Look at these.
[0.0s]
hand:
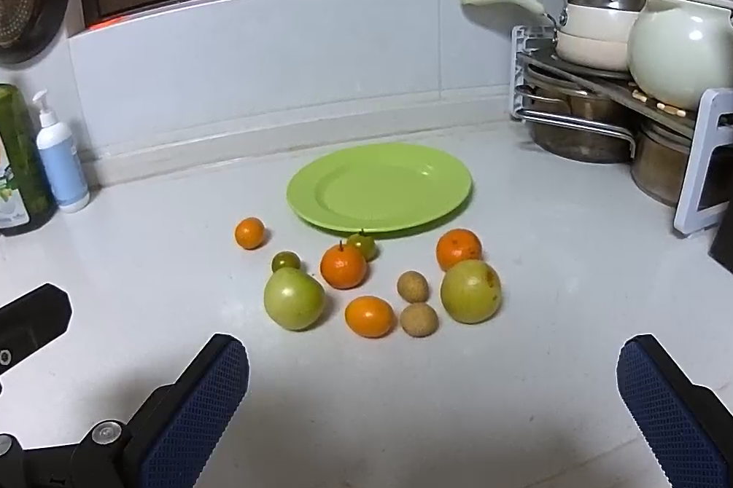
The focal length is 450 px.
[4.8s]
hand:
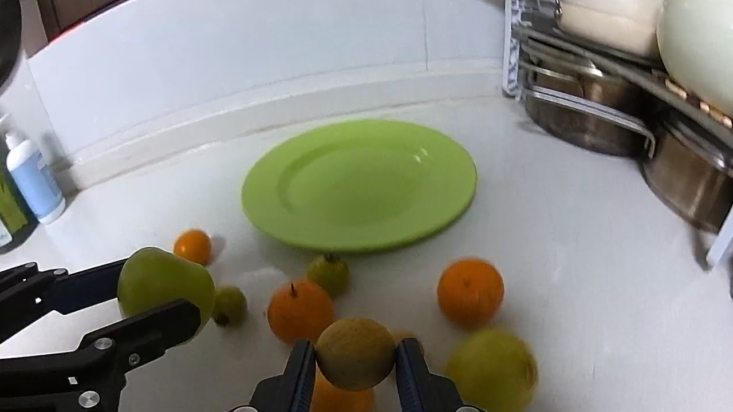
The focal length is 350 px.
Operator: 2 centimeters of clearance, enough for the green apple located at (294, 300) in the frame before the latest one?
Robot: No.
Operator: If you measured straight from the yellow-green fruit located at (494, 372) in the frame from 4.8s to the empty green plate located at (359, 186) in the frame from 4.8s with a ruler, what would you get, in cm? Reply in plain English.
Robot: The yellow-green fruit located at (494, 372) in the frame from 4.8s and the empty green plate located at (359, 186) in the frame from 4.8s sit about 22.5 centimeters from each other.
